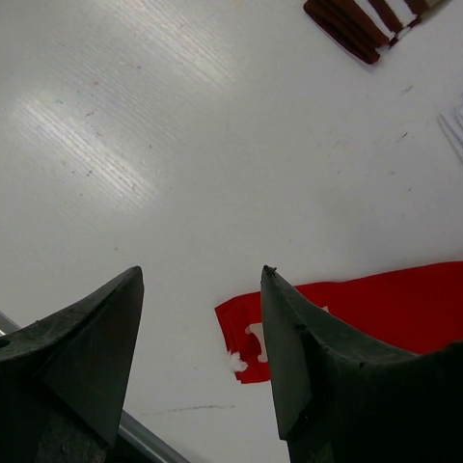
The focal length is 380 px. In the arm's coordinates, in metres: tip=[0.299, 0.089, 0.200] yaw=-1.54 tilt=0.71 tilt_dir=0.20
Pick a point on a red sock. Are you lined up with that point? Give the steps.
Red sock: pixel (422, 309)
Where the gripper would land if lowered straight down: (242, 212)
Offset right in the image ~ 0.156 m
Offset up in the image ~ -0.080 m
Image right, in the arm's axes = (cos(yaw), sin(yaw)) = (cos(-1.54), sin(-1.54)) = (0.031, -1.000)
Image up, in the arm's axes = (-sin(yaw), cos(yaw)) = (1.000, 0.031)
Move = offset right * image right + offset up * image up = 0.156 * (0.031, -1.000) + (-0.080) * (1.000, 0.031) = (-0.075, -0.158) m
Target = tip + move = (0.299, 0.089) + (-0.075, -0.158) = (0.224, -0.069) m
Distance to move = sqrt((-0.075)**2 + (-0.158)**2) = 0.175 m
Lined up (within 0.02 m)? 0.175 >= 0.02, so no
